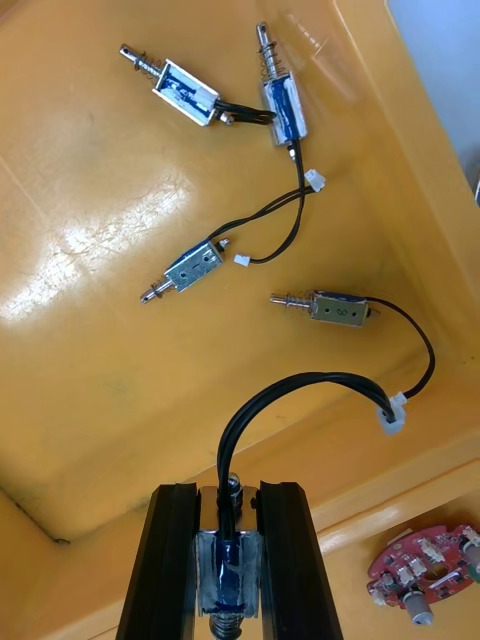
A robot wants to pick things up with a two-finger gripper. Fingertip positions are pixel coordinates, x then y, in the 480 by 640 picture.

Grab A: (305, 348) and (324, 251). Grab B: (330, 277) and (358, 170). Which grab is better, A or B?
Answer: A

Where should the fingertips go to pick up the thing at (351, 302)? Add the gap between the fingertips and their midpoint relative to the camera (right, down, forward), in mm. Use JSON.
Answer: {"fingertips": [[312, 332], [324, 270]], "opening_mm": 37, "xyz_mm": [50, -4, 223]}

